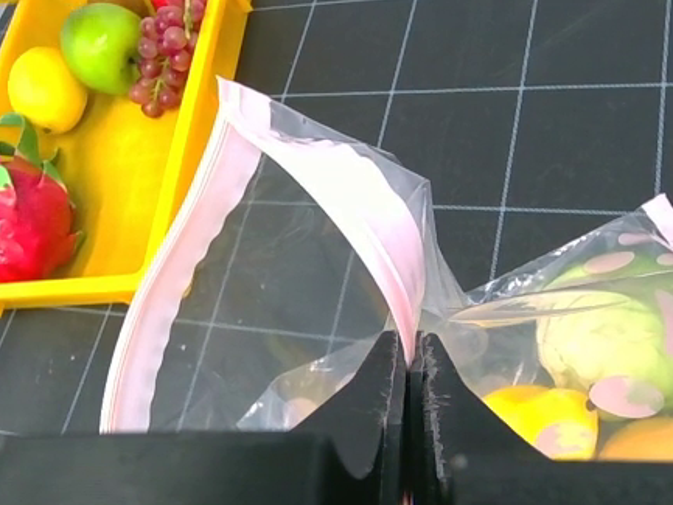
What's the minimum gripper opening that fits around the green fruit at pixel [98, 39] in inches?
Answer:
2.6in
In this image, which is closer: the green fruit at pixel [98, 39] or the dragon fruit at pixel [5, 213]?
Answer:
the dragon fruit
